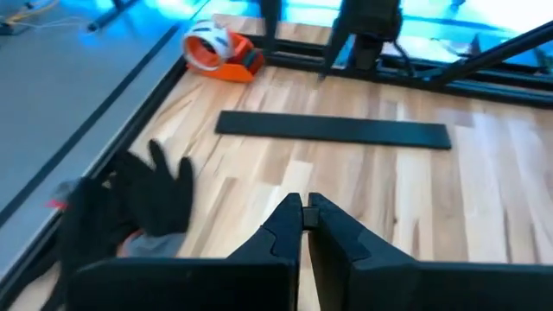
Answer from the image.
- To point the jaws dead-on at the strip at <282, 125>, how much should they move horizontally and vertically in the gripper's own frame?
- left 0.005 m, down 0.059 m
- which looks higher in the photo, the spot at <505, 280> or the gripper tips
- the gripper tips
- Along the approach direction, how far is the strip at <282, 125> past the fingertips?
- roughly 0.389 m
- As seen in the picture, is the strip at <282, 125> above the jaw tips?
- yes
